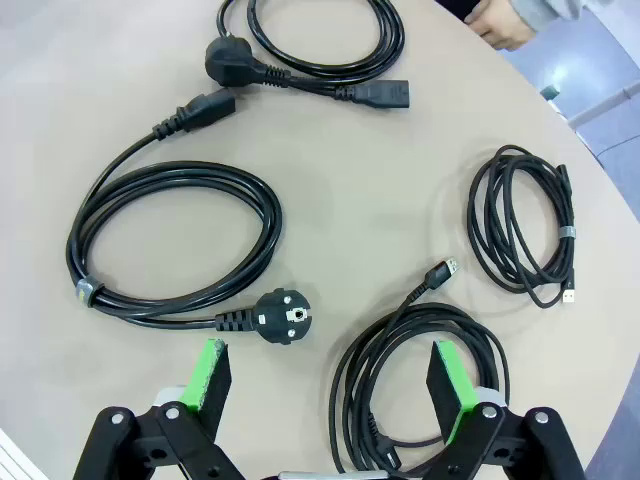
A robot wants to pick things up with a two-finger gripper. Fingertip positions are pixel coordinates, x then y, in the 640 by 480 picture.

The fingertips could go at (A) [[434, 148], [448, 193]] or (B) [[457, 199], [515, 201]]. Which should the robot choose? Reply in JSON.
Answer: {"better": "B", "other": "misses"}

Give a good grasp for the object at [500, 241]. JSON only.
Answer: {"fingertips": [[506, 315], [528, 242]]}

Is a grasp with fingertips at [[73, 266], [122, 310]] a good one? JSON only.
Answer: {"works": false, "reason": "off_balance"}

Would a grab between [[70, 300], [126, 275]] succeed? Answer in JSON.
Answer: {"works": true}

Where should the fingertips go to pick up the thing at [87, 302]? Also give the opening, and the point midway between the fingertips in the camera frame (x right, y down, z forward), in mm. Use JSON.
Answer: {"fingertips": [[180, 270], [223, 355]], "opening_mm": 66, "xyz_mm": [-82, 45, 237]}

